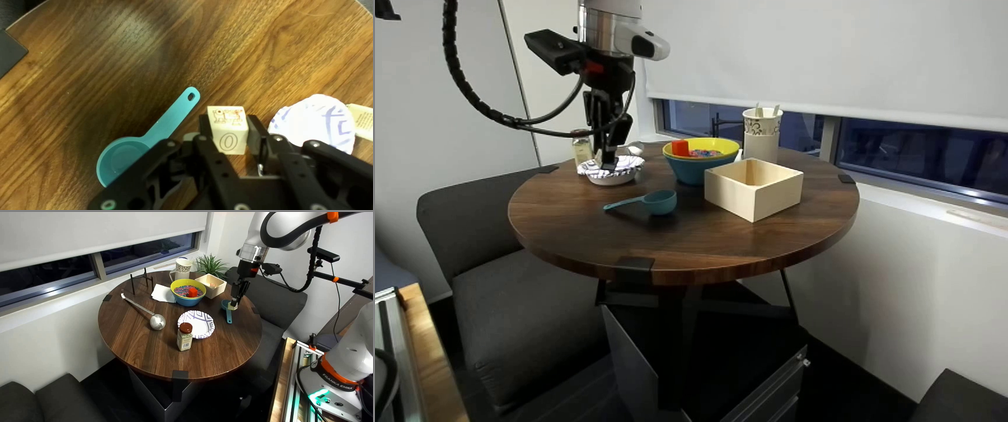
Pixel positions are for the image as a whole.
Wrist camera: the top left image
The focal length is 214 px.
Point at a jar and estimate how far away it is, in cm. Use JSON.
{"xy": [361, 120], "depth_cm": 29.5}
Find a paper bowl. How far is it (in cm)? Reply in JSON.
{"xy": [314, 122], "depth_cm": 30.7}
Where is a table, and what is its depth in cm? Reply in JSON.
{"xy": [248, 57], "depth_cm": 26.8}
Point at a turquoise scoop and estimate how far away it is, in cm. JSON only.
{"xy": [152, 136], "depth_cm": 23.3}
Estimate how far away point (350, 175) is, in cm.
9.8
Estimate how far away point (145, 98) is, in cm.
24.8
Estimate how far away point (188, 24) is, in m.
0.24
